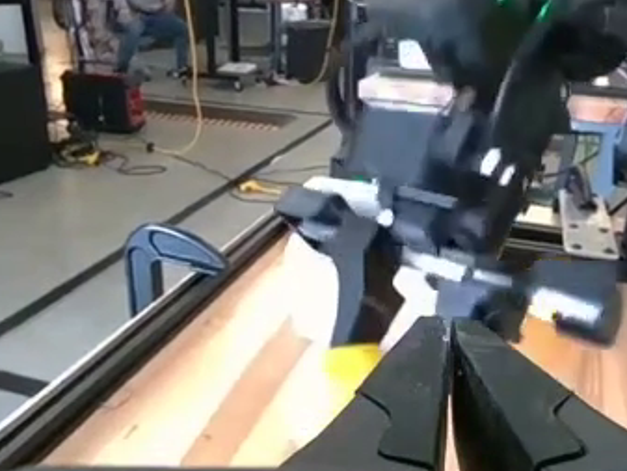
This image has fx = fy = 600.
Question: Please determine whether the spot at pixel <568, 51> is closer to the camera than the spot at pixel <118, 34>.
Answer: yes

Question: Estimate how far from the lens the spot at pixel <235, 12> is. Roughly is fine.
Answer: about 5.4 m

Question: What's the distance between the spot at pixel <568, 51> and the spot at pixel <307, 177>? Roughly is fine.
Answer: about 3.3 m

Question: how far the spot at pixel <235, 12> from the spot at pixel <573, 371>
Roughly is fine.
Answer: about 5.4 m

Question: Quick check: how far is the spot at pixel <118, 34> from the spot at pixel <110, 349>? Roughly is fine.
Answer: about 4.5 m

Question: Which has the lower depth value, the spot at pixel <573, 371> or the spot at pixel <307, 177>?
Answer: the spot at pixel <573, 371>

